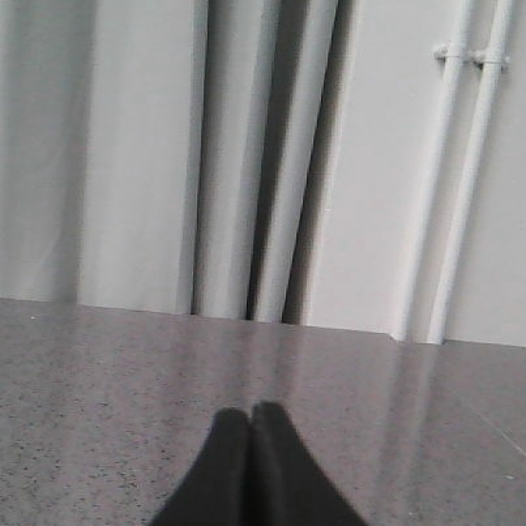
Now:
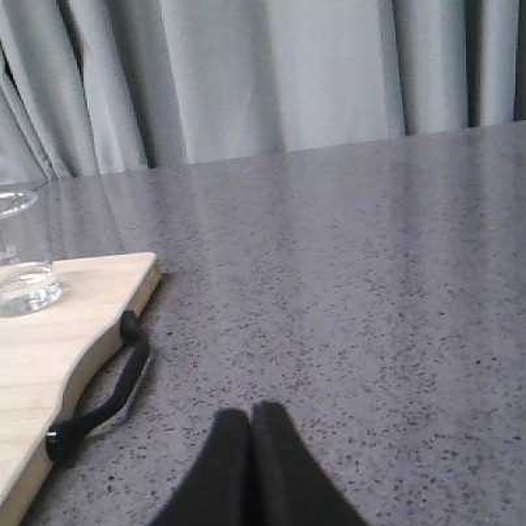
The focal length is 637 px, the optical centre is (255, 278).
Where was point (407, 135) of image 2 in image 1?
[192, 314]
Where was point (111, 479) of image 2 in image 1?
out of view
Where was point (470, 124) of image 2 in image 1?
[246, 316]
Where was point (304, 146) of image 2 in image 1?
[96, 303]
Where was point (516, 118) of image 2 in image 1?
[283, 320]
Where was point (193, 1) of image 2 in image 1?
[18, 149]
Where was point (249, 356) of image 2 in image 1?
out of view
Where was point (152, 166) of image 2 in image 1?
out of view
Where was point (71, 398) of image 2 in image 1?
out of view
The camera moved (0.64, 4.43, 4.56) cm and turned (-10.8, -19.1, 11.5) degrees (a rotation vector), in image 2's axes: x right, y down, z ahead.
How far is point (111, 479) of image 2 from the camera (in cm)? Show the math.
In image 1: out of view, so can't triangulate
Depth ≈ 24.6 cm
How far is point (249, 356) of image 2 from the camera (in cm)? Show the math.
In image 1: out of view, so can't triangulate
Depth ≈ 31.8 cm
